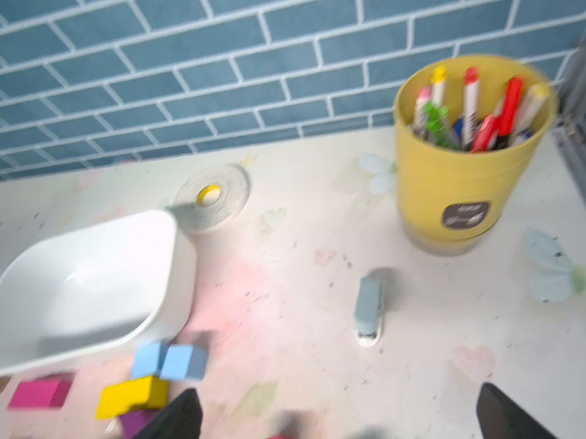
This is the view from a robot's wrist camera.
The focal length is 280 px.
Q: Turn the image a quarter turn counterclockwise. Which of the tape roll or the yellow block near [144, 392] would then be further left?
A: The tape roll.
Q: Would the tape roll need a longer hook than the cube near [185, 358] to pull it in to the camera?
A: Yes.
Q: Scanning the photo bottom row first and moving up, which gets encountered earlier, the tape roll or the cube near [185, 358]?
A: The cube.
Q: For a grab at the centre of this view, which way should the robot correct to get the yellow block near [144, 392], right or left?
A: Left.
